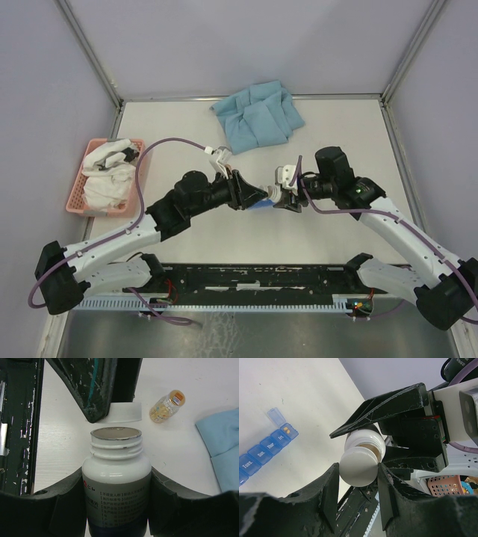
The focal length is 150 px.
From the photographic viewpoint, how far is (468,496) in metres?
0.034

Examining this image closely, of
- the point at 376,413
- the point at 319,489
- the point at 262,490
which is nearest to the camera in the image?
the point at 319,489

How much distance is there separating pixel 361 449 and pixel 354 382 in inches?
26.13

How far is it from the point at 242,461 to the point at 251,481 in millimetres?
44

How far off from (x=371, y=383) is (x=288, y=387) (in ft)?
1.304

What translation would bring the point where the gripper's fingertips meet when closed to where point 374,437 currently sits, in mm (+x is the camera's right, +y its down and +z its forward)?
(17, -30, 15)

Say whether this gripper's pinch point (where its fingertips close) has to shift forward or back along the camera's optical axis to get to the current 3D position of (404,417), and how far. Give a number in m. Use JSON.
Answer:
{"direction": "forward", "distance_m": 0.034}

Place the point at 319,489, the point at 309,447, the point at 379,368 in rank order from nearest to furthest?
1. the point at 319,489
2. the point at 309,447
3. the point at 379,368

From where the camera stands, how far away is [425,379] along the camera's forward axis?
0.579 m

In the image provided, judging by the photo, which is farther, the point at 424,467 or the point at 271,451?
the point at 271,451

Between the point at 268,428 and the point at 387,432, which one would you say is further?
the point at 268,428

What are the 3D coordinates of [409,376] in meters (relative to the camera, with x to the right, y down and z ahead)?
(0.202, -0.294, 0.599)

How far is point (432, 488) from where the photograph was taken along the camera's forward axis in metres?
0.821

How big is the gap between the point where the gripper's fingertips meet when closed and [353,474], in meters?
0.012

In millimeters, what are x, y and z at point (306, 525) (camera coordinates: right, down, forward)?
(-21, 31, 57)

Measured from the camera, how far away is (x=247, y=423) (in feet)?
1.008

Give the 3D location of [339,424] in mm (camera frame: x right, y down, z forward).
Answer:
(-74, -80, 504)

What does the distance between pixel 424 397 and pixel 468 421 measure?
0.140ft

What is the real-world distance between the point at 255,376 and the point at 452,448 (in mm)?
765

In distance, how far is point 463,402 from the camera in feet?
0.403

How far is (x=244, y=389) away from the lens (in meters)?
0.325

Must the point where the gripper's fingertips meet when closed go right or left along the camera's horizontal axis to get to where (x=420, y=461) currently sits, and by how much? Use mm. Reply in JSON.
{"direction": "right", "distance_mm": 72}

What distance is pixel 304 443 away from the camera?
1.271 ft

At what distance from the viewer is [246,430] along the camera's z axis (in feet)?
0.993

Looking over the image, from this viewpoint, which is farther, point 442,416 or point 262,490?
point 262,490

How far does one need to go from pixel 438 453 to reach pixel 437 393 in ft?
0.209

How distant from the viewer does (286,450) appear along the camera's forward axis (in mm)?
348
